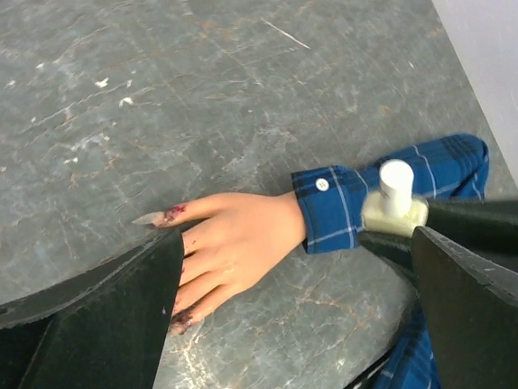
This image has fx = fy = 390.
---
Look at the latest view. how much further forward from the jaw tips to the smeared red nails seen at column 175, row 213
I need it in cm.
11.1
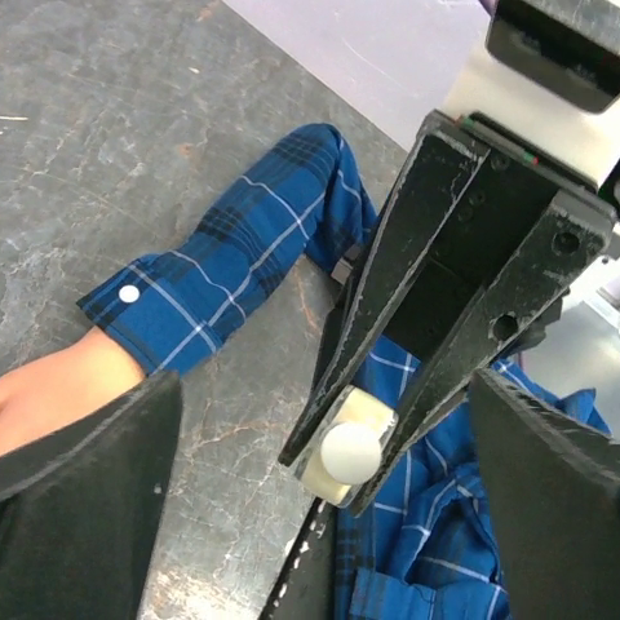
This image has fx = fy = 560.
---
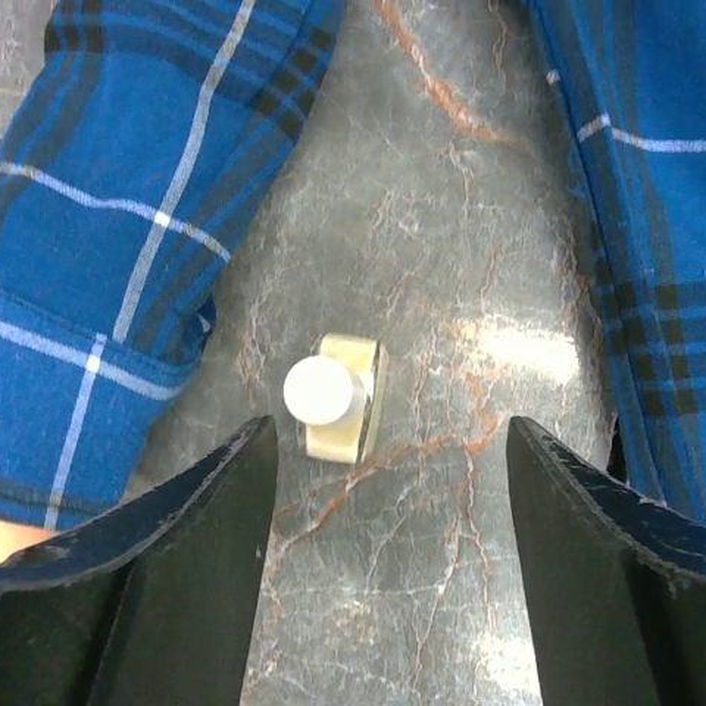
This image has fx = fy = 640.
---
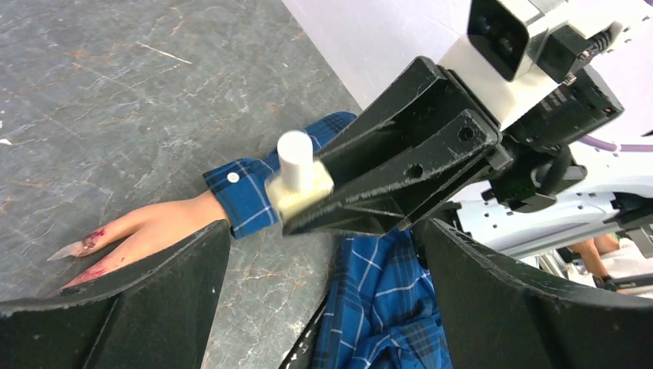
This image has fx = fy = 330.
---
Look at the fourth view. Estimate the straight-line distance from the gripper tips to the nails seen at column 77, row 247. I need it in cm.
24.3
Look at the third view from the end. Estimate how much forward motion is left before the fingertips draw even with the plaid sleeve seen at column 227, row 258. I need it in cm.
22.8
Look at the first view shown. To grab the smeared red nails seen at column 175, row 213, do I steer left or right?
left
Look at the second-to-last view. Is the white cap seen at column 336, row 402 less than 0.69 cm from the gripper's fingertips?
nope
